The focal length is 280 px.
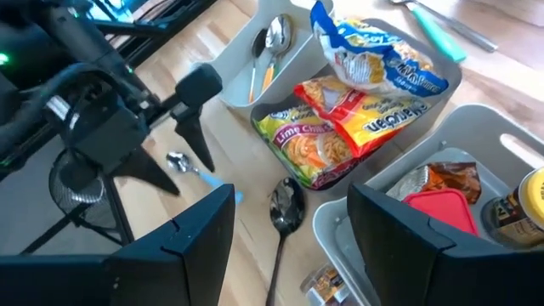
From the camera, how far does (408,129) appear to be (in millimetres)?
326

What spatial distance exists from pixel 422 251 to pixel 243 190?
0.328 metres

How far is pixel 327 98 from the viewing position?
0.294 m

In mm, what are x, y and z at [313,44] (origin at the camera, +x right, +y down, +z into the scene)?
(52, -125, 325)

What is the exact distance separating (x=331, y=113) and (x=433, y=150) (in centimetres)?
12.0

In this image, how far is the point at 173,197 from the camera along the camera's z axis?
0.416 meters

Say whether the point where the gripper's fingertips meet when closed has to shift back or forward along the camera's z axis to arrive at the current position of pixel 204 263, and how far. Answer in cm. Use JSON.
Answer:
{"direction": "back", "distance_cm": 3.8}

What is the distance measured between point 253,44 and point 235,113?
115 millimetres

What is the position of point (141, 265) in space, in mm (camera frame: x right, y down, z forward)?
(-20, 18, 43)

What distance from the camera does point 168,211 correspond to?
1.343 feet

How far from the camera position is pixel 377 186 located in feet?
0.966

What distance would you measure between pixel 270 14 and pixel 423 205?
0.346 m

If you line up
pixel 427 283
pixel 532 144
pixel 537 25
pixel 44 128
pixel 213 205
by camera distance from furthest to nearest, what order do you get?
pixel 44 128, pixel 537 25, pixel 532 144, pixel 213 205, pixel 427 283

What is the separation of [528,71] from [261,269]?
1.279 ft

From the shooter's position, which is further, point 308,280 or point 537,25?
point 537,25

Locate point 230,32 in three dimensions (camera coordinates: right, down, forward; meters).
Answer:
(-0.074, -0.224, 0.525)

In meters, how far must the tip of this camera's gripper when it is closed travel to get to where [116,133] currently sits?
0.168

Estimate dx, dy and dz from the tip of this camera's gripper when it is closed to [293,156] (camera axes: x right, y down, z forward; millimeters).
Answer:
(14, -12, 176)

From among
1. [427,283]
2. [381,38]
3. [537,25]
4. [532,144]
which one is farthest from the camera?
[537,25]

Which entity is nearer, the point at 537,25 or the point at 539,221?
the point at 539,221

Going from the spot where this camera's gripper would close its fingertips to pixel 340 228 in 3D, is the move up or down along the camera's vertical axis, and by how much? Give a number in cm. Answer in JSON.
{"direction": "down", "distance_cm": 7.0}

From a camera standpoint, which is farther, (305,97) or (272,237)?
(272,237)

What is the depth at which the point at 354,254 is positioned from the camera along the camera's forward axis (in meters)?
0.297

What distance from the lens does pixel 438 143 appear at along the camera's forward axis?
0.953 feet

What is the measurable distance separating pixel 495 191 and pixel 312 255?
7.94 inches

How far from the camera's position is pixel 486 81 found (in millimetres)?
330

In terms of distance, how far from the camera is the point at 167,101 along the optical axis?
0.912ft
